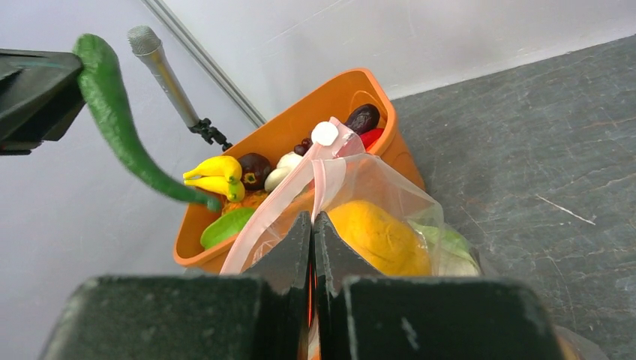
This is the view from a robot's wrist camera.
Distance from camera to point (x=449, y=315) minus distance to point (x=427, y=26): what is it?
-58.1 cm

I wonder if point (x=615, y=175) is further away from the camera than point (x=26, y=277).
no

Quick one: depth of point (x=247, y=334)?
3.1 cm

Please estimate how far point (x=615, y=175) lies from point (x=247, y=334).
47.4 cm

